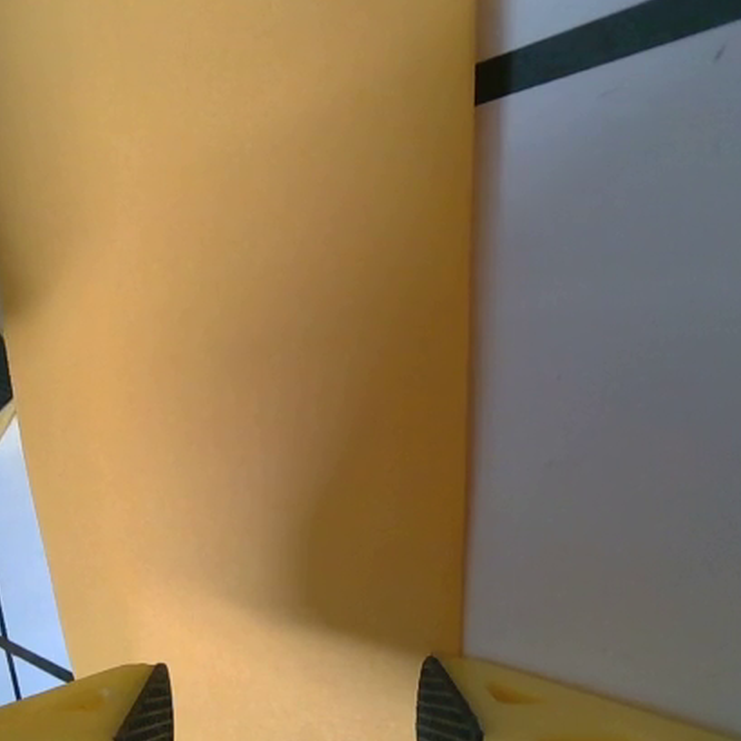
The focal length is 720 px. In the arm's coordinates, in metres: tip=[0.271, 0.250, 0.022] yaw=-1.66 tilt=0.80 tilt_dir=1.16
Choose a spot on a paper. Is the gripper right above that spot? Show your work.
Paper: at (249, 354)
Where the gripper would land: (342, 669)
Offset right in the picture ≈ -0.015 m
Offset up in the picture ≈ 0.043 m
Picture right, in the arm's axes = (cos(yaw), sin(yaw)) = (cos(-1.66), sin(-1.66)) = (-0.089, -0.996)
Picture up, in the arm's axes = (-sin(yaw), cos(yaw)) = (0.996, -0.089)
Move = offset right × picture right + offset up × picture up = -0.015 × (-0.089, -0.996) + 0.043 × (0.996, -0.089) = (0.044, 0.011) m
Target = tip + move = (0.271, 0.250) + (0.044, 0.011) = (0.315, 0.261) m
Length of the move = √(0.044² + 0.011²) = 0.045 m
Lined up (within 0.02 m)? 0.045 ≥ 0.02, so no
